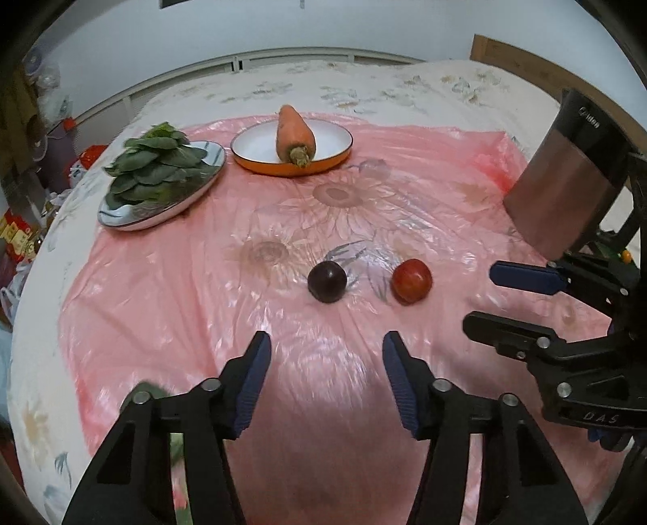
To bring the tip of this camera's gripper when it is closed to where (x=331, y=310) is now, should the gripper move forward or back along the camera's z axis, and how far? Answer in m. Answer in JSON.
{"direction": "forward", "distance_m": 0.048}

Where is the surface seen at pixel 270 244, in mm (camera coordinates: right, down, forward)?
(-46, -24, 205)

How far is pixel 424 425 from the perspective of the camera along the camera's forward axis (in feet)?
0.206

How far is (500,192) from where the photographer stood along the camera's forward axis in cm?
30.9

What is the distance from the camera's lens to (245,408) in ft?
0.250

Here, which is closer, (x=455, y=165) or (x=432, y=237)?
(x=432, y=237)

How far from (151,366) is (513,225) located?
421 millimetres

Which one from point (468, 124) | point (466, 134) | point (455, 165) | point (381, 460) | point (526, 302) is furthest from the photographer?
point (468, 124)

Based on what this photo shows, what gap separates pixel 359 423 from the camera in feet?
0.430

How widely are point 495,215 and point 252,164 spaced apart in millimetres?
313

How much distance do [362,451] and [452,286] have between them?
0.485 ft

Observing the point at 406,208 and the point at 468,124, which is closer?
the point at 406,208

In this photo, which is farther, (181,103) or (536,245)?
(181,103)

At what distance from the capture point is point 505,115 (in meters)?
0.557

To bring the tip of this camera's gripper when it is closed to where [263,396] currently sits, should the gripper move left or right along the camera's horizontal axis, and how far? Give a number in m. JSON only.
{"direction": "left", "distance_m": 0.038}

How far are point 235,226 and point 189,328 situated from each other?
103 mm

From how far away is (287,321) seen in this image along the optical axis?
168 millimetres

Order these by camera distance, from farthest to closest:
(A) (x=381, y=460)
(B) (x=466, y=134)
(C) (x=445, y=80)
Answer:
(C) (x=445, y=80), (B) (x=466, y=134), (A) (x=381, y=460)

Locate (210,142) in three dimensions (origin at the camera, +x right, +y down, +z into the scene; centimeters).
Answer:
(-16.7, -19.0, 29.8)

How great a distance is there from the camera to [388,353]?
111mm

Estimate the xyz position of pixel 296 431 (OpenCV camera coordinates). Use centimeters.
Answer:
(-1.7, 9.5, 12.6)

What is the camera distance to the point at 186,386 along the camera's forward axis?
12.8 centimetres

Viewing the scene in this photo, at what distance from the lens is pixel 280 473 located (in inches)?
4.28

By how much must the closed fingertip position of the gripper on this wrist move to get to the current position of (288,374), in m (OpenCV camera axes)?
(-0.023, 0.029, 0.016)

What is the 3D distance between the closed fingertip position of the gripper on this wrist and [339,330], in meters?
0.040

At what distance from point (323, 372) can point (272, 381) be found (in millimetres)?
33

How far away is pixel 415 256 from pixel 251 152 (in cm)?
23.8
